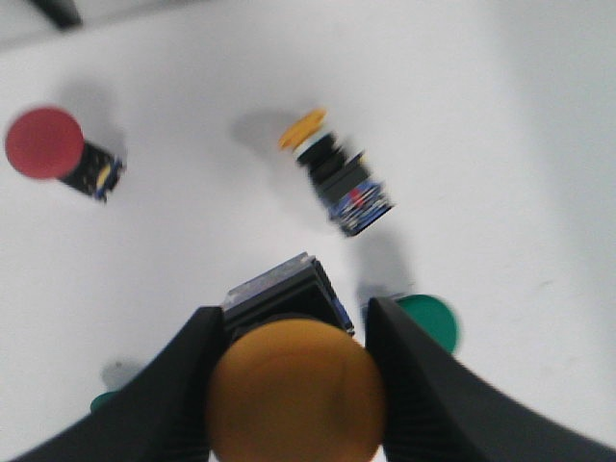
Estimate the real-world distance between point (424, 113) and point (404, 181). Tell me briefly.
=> Straight line: 2.1 inches.
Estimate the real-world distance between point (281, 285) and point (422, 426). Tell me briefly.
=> Straight line: 2.8 inches.
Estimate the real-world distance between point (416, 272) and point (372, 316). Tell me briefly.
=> Straight line: 9.0 inches.
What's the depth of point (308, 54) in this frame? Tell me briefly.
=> I'd say 13.5 inches.
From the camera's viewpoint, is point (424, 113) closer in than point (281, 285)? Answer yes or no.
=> No
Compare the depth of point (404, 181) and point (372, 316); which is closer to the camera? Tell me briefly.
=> Point (372, 316) is in front.
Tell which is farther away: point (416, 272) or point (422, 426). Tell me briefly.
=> Looks like point (416, 272).
